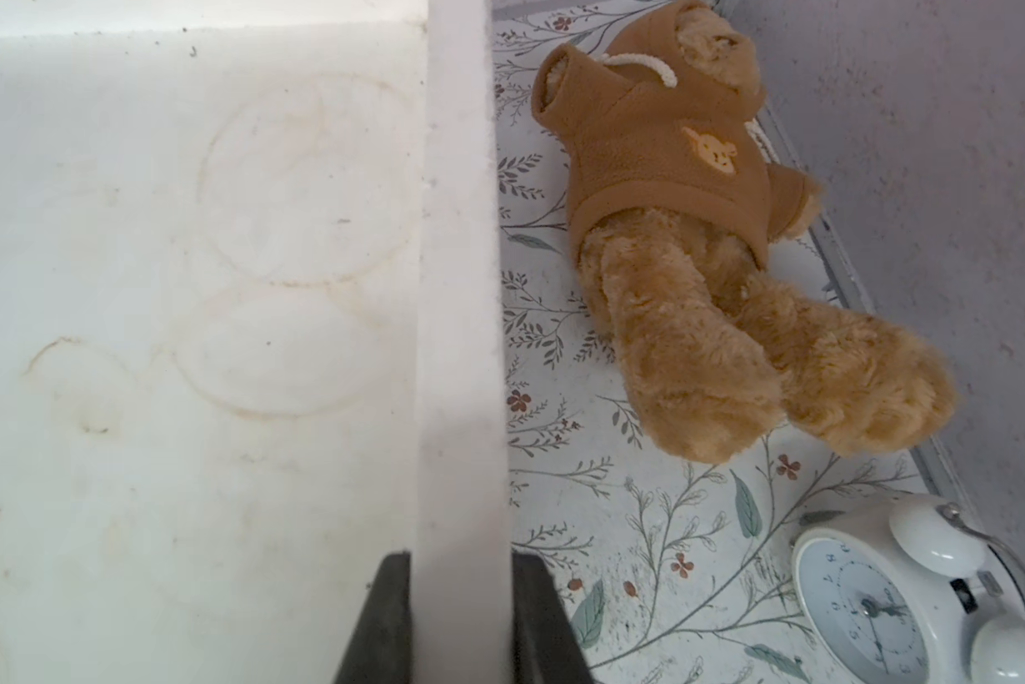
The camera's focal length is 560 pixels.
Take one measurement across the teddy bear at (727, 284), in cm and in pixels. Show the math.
Actual size: about 23.3 cm
Opposite edges: (590, 57), (821, 439)
Size in pixels = sqrt((821 - 590)^2 + (439 - 57)^2) = 446 px
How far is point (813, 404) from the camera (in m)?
0.276
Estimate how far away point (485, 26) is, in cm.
12.1
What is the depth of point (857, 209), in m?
0.423
